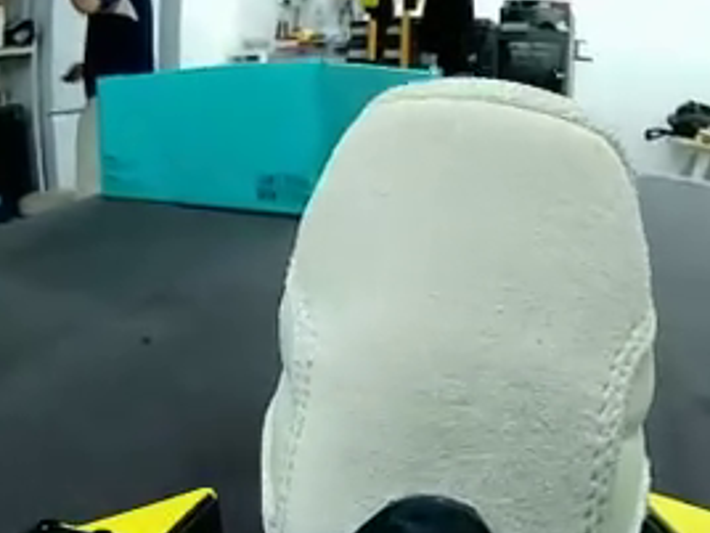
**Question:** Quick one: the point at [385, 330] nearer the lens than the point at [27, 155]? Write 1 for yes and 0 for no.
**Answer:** 1

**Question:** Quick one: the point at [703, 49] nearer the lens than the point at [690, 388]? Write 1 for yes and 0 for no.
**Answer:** 0

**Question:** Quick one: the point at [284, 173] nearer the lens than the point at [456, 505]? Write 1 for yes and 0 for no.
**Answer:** 0

